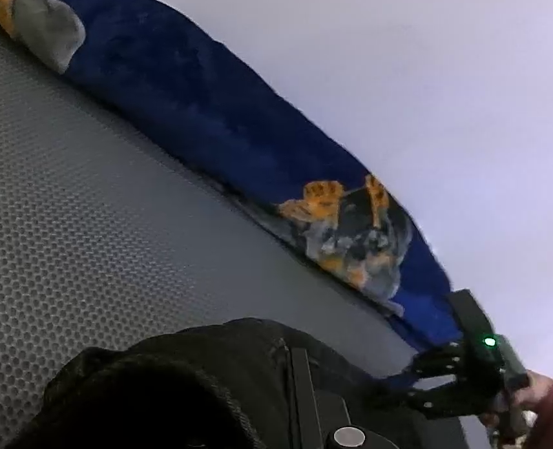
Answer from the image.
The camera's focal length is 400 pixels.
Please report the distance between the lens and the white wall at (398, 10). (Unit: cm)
39.3 centimeters
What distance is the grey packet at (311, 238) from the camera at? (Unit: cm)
not in the image
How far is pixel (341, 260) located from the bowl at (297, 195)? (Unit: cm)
no bowl in view
